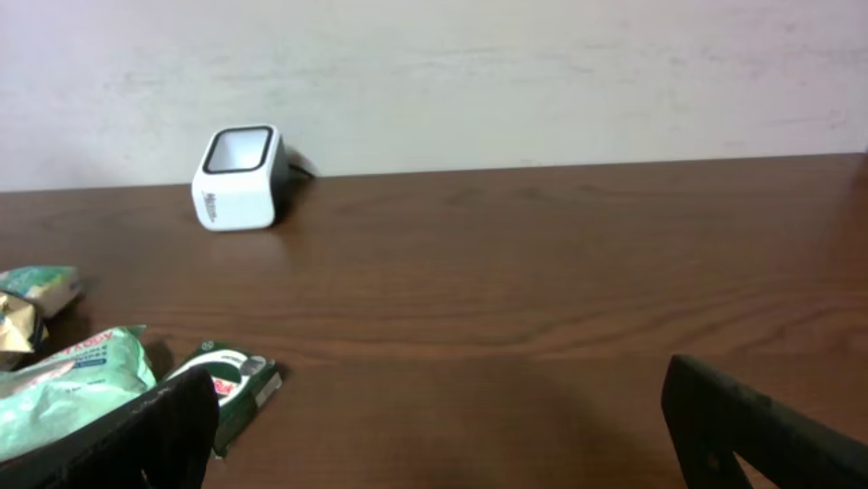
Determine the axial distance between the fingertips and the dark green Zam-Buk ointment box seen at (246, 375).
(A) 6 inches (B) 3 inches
A

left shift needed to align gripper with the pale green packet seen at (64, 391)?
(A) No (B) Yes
B

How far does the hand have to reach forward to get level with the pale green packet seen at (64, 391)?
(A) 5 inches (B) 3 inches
A

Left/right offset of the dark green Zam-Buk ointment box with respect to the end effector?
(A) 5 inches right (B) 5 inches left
B

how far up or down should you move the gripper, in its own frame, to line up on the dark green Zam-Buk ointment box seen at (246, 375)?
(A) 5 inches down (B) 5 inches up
A

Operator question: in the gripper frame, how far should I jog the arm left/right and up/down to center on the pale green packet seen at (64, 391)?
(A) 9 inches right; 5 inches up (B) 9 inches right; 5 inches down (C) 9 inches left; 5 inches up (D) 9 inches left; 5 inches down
D

